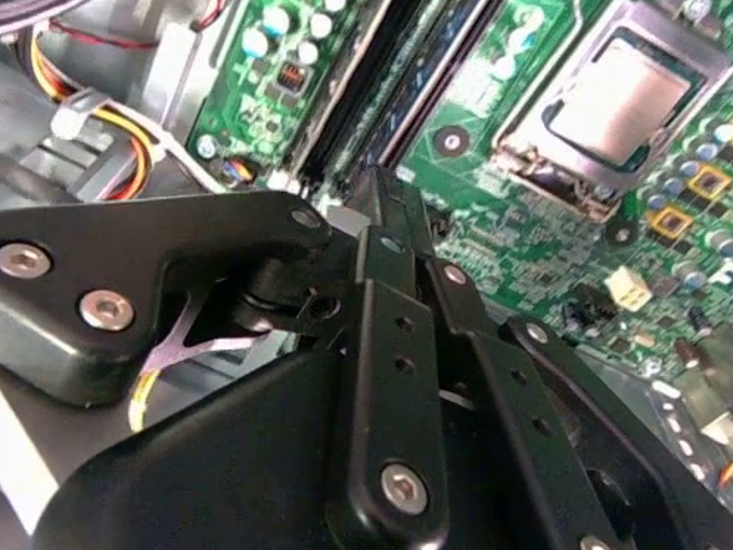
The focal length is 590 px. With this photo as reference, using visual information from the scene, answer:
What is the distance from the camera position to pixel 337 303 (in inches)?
4.35

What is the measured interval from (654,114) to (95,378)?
7.17 inches

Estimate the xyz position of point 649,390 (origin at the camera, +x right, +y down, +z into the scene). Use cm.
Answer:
(12.7, 5.1, 26.9)

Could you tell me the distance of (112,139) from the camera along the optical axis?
0.595 ft

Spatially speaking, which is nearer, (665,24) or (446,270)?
(446,270)

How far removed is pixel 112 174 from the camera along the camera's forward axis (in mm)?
172

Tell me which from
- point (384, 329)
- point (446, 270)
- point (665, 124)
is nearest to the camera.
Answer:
point (384, 329)

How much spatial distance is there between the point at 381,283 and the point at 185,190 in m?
0.147

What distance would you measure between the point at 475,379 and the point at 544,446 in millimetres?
17

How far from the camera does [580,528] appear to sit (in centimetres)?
7.3

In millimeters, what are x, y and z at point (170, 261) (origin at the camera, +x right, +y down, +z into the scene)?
(-30, -2, 89)

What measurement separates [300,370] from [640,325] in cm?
20.1

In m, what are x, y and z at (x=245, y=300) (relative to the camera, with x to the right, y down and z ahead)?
(-0.023, 0.005, 0.112)

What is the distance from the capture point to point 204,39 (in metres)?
0.189

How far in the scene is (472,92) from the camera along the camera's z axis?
0.189 meters

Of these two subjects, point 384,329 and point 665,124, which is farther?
point 665,124

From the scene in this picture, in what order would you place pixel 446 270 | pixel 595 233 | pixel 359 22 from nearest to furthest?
1. pixel 446 270
2. pixel 359 22
3. pixel 595 233

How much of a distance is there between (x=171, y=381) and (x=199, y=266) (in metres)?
0.187

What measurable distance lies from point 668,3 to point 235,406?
171mm

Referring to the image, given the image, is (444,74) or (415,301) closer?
(415,301)

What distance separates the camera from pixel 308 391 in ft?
0.272

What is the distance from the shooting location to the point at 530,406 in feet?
0.303

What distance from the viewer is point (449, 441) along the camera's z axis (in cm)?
8.8
